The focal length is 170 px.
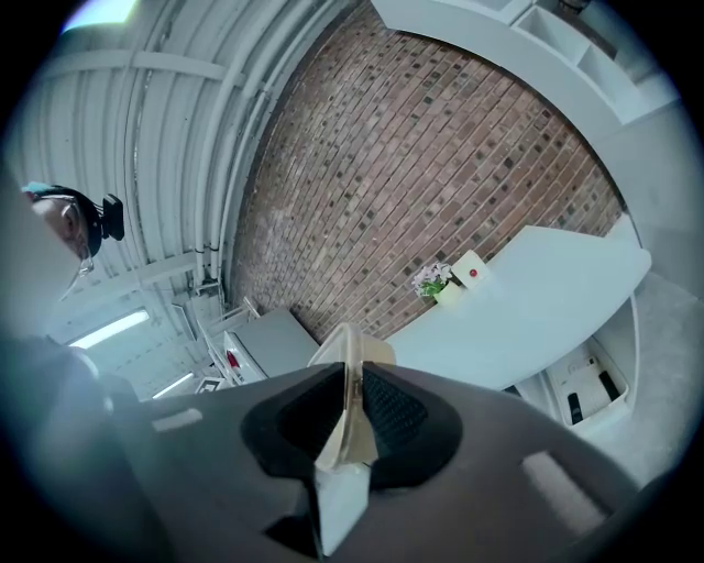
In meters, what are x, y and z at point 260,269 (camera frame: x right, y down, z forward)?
(-0.894, -0.111, 1.472)

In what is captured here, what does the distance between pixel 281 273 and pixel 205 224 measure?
91.0 centimetres

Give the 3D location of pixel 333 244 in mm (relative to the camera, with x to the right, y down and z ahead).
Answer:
(-118, -221, 979)

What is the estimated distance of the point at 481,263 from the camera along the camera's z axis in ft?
1.700

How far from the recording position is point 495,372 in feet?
0.753

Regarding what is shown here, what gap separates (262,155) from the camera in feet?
3.357

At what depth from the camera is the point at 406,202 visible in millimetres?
709

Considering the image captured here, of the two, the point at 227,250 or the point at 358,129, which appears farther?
the point at 227,250

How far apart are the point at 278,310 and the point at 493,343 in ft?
4.386

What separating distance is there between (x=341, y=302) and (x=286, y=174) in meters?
0.957

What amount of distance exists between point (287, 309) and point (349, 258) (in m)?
0.836

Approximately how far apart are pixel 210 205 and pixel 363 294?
151.4 centimetres

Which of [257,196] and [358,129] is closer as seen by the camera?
[358,129]

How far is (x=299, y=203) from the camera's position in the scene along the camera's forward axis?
1.003 meters

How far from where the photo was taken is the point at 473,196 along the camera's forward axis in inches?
22.07

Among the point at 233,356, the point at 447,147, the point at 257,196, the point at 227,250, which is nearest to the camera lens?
the point at 447,147

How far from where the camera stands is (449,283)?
614 millimetres

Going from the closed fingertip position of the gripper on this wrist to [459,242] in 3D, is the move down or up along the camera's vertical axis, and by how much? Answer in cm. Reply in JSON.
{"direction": "up", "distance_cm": 22.5}

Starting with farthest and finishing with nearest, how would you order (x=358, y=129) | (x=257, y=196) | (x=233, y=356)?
1. (x=257, y=196)
2. (x=233, y=356)
3. (x=358, y=129)

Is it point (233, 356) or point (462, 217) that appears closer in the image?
point (462, 217)

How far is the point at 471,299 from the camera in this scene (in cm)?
51.1

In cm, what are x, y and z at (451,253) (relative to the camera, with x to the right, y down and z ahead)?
(44.3, -12.7, 68.6)

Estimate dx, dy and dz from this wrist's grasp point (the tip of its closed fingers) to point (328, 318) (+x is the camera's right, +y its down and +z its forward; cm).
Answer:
(-18.0, 22.0, 110.4)

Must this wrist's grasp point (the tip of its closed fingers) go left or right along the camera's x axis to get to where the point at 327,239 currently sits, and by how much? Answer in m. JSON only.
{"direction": "left", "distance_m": 0.154}

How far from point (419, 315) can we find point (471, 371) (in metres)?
0.584

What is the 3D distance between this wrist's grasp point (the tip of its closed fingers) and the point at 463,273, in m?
0.625

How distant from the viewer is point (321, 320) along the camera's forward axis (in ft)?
4.117
